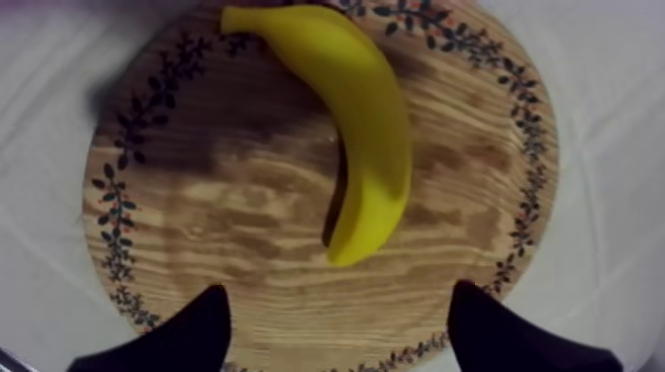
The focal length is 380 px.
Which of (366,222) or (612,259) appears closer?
(366,222)

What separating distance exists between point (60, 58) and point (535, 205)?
11.63 inches

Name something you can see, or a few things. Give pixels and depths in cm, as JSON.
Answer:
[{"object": "banana", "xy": [368, 138], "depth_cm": 17.0}, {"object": "board", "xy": [228, 197], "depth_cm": 19.6}]

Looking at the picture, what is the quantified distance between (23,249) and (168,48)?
16.2 centimetres

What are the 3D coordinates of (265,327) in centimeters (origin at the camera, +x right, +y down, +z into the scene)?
(-4.5, 9.4, 24.6)

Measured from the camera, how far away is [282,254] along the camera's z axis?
22.1cm

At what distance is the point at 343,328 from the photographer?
0.260 metres

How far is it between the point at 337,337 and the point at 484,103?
186mm

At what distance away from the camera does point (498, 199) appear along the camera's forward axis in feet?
0.754

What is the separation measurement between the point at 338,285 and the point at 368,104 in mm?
126

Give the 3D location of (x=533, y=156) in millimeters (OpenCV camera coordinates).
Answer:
(127, -21, 217)

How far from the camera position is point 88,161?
0.543ft

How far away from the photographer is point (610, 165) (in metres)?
0.255

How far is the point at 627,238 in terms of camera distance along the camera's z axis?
313 mm

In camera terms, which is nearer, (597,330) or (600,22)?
(600,22)

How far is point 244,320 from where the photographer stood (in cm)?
23.9

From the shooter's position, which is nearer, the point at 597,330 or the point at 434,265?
the point at 434,265

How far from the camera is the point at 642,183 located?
0.921 feet
